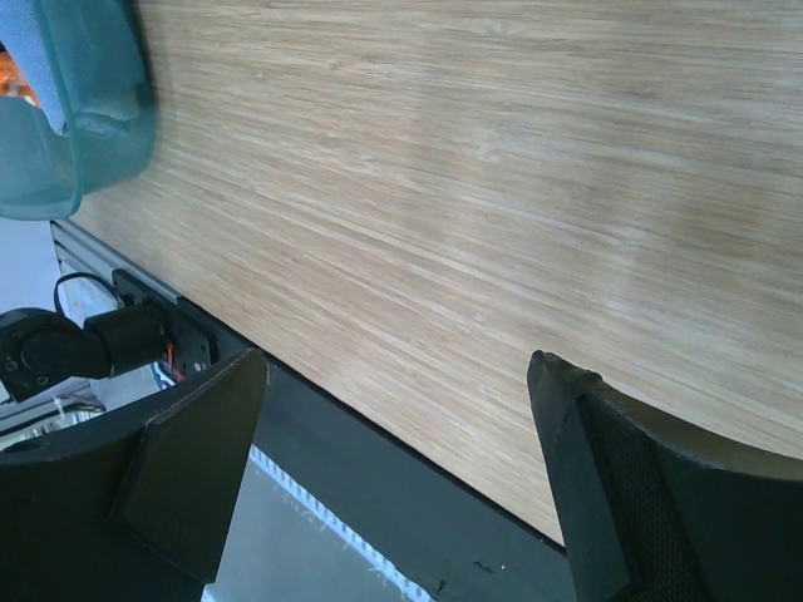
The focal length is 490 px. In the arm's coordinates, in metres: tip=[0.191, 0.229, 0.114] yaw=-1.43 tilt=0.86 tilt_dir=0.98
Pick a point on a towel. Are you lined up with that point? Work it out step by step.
Towel: pixel (93, 38)
Going straight down, the gripper lands at: (544, 284)
Offset right in the picture ≈ -0.339 m
Offset up in the picture ≈ 0.127 m
Picture right, in the arm's axes = (cos(yaw), sin(yaw)) = (cos(-1.43), sin(-1.43)) = (0.140, -0.990)
Picture up, in the arm's axes = (-sin(yaw), cos(yaw)) = (0.990, 0.140)
Move = offset right × picture right + offset up × picture up = -0.339 × (0.140, -0.990) + 0.127 × (0.990, 0.140) = (0.078, 0.353) m
New position = tip + move = (0.191, 0.229) + (0.078, 0.353) = (0.269, 0.582) m
Length of the move = √(0.078² + 0.353²) = 0.362 m
Lined up (within 0.02 m)? 0.362 ≥ 0.02, so no
